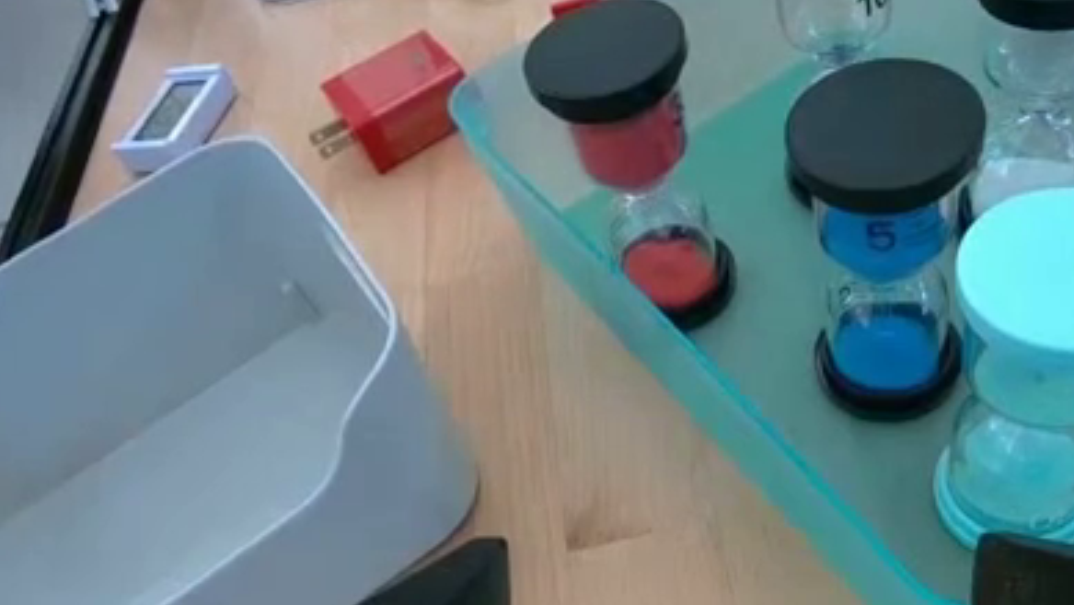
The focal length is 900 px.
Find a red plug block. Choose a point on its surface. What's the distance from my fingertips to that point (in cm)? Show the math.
Where the fingertips would meet: pixel (758, 579), depth ≈ 10.9 cm
Red plug block: pixel (387, 95), depth ≈ 39.0 cm
Ahead = object depth - fingertip depth = 39.0 - 10.9 = 28.1 cm
Right of the fingertips ≈ -13.4 cm
Down from the fingertips ≈ -16.2 cm
Straight-line distance = √(ahead² + right² + down²) = √(28.1² + (-13.4)² + (-16.2)²) = 35.1 cm
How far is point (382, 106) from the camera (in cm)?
38.7
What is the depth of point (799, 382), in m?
0.297
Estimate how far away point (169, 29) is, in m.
0.522
